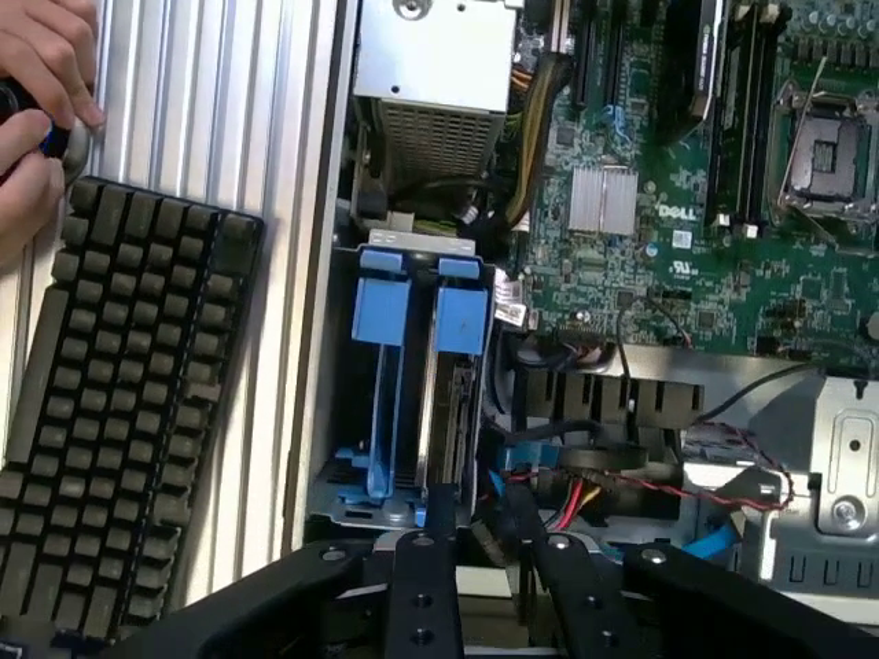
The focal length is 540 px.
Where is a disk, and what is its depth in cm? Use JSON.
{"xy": [449, 412], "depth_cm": 23.4}
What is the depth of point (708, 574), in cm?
9.6
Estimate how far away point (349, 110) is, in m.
0.219
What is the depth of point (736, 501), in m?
0.232
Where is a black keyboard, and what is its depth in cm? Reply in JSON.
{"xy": [117, 412], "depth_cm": 34.9}
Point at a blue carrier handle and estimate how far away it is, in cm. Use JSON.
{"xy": [462, 324], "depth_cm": 22.8}
